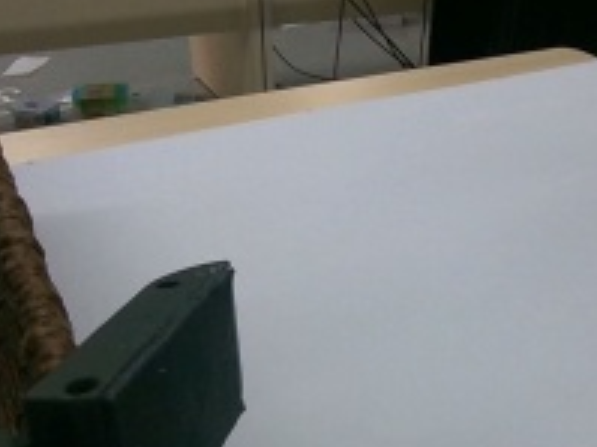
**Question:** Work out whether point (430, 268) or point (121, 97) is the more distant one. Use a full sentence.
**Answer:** Between point (430, 268) and point (121, 97), the more distant from the lens is point (121, 97).

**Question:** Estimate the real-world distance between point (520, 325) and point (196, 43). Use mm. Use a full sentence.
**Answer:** Measured point to point, point (520, 325) and point (196, 43) are 2053 millimetres apart.

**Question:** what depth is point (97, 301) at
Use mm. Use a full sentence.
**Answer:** Point (97, 301) sits 338 millimetres from the camera.

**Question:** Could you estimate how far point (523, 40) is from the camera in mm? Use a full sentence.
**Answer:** Point (523, 40) lies at roughly 1417 millimetres from the camera.

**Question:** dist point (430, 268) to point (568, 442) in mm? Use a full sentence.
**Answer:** A string stretched from point (430, 268) to point (568, 442) would measure 129 millimetres.

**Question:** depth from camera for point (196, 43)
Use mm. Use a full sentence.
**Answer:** The camera depth at point (196, 43) is 2221 millimetres.

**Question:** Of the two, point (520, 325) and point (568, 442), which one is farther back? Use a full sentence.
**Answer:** Seen from the camera, of point (520, 325) and point (568, 442) the further one is point (520, 325).

